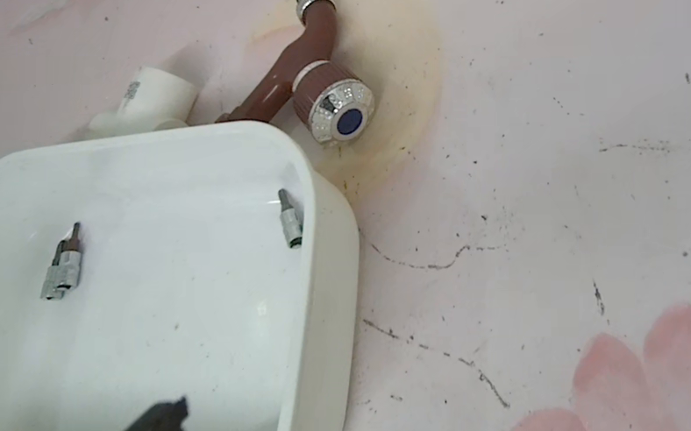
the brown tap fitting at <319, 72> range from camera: 12.4 inches
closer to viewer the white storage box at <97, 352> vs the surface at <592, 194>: the surface at <592, 194>
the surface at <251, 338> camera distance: 13.2 inches
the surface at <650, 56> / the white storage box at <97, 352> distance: 13.4 inches
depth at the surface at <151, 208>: 15.5 inches
